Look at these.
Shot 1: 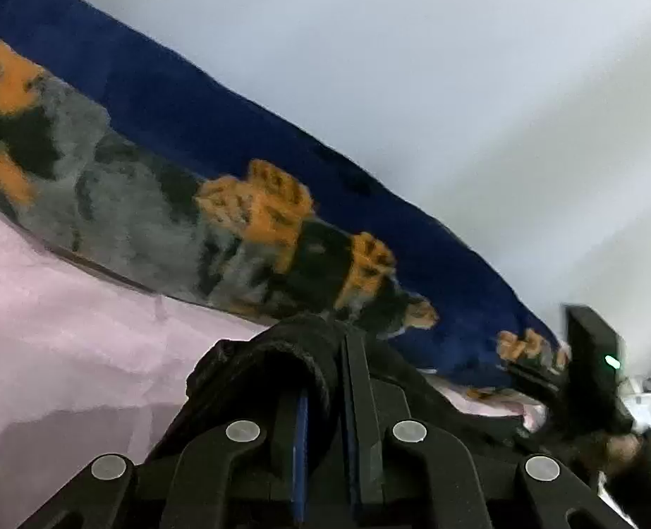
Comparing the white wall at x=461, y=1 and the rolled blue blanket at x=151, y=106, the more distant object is the white wall.
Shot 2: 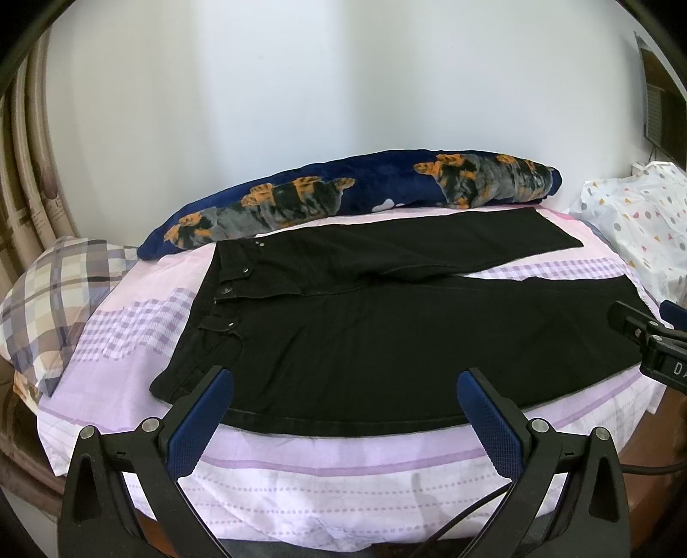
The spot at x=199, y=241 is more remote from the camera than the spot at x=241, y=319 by 8.2 in.
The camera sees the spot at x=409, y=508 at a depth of 5.7 in.
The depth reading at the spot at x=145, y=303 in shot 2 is 15.8 in.
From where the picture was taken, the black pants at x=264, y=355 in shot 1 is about 3.9 in away.
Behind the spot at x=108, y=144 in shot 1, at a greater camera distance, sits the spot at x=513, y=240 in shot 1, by 13.1 in.
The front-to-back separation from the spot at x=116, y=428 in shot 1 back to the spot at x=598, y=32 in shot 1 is 4.4 in.
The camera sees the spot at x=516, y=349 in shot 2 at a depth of 9.6 in.
